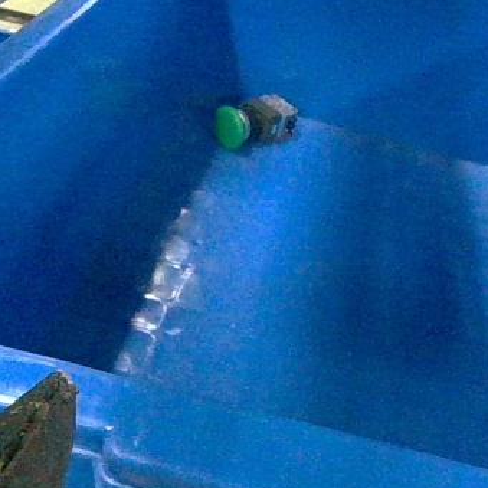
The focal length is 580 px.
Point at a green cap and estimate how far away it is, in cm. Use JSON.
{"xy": [231, 125], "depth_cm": 51.3}
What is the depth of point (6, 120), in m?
0.251
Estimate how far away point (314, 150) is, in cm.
55.2
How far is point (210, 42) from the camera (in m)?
0.537
